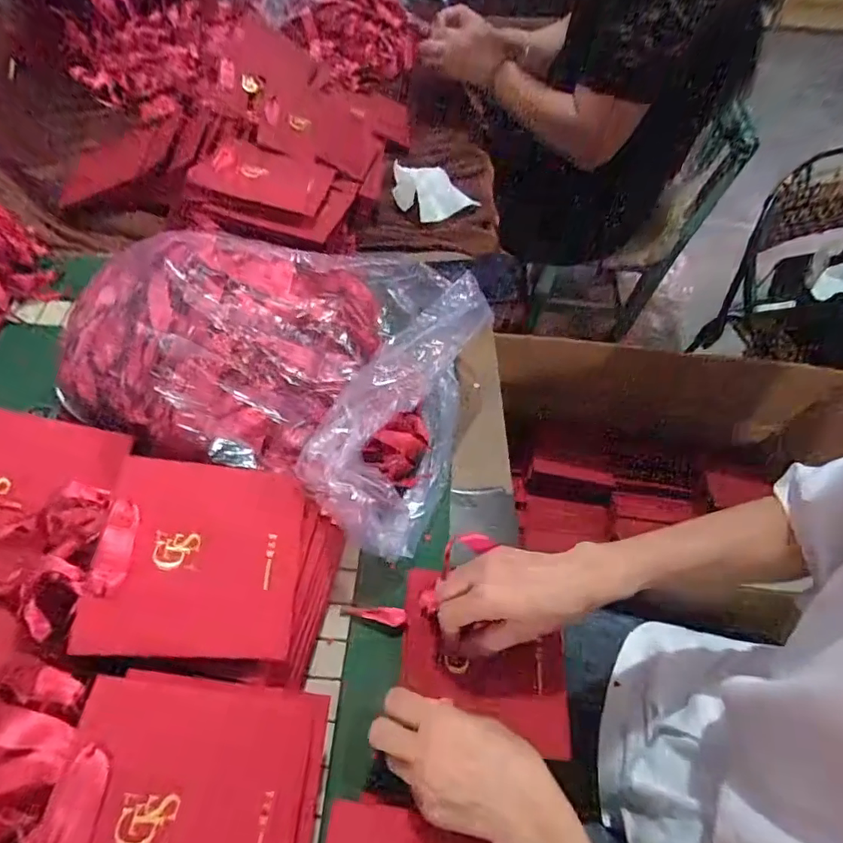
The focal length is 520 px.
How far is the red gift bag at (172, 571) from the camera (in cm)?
38.7
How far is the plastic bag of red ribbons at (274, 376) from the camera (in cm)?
52.2
